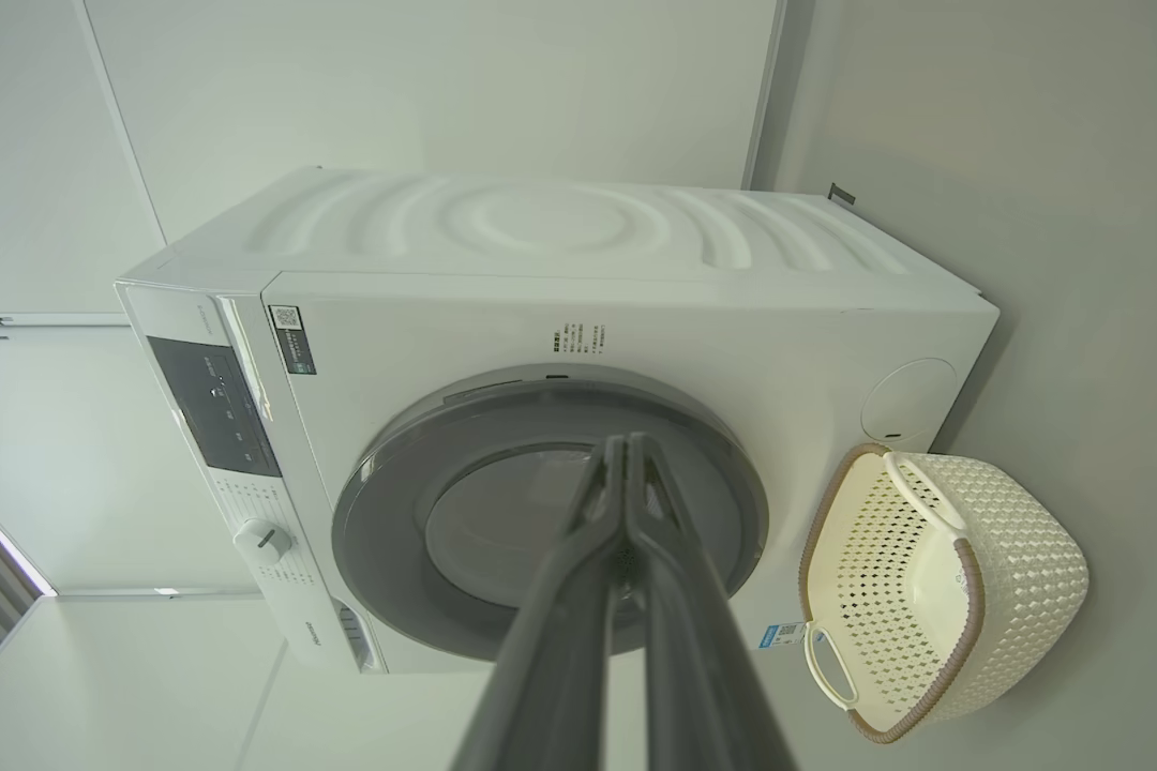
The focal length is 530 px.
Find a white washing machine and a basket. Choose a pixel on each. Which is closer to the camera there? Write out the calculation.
White washing machine: pixel (407, 330), depth: about 43.6 cm
Basket: pixel (941, 563), depth: about 62.9 cm
Comparison: 43.6 < 62.9
Answer: white washing machine
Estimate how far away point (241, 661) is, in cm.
128.4
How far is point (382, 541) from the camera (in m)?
0.556
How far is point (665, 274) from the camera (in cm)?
50.5
